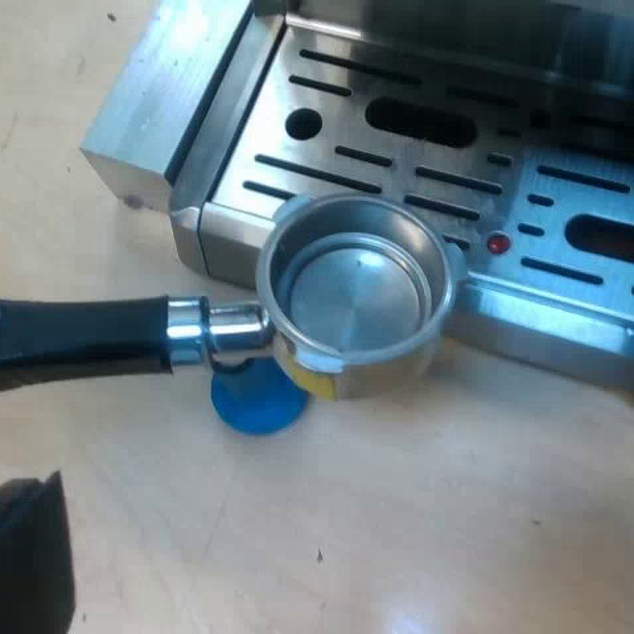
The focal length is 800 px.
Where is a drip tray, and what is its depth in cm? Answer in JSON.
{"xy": [595, 210], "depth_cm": 36.4}
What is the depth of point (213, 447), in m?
0.408
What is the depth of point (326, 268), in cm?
30.0
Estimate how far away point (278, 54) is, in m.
0.414
